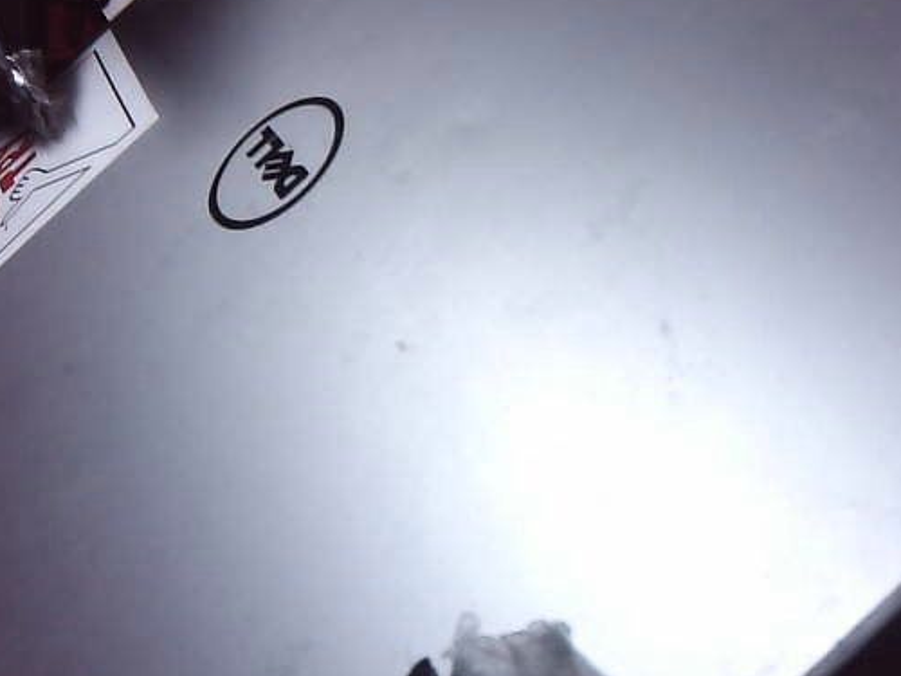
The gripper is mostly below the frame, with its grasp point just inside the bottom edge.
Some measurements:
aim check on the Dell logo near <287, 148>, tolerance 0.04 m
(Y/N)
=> N
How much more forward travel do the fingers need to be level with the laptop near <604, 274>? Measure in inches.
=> 2.9 in
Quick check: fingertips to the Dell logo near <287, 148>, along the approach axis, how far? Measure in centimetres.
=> 15.2 cm
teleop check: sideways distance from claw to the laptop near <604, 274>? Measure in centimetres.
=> 2.3 cm to the right
